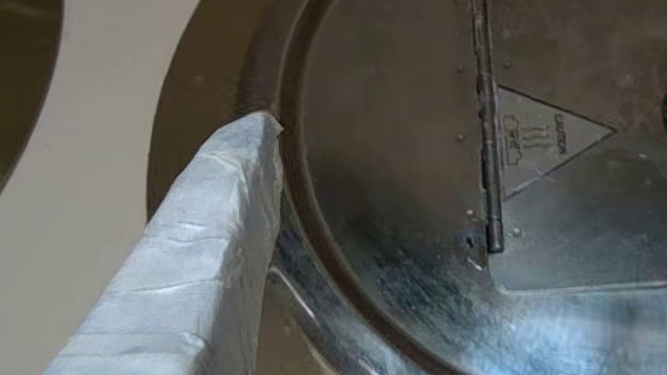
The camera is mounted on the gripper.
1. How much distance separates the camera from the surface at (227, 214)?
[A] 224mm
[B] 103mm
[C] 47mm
B
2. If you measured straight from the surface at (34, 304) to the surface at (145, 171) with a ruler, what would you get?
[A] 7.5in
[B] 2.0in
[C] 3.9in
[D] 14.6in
B
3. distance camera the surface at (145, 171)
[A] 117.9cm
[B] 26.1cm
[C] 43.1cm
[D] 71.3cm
B
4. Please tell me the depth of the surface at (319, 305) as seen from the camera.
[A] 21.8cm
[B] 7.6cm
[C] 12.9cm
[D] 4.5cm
A
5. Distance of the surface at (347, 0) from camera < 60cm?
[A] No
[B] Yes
B
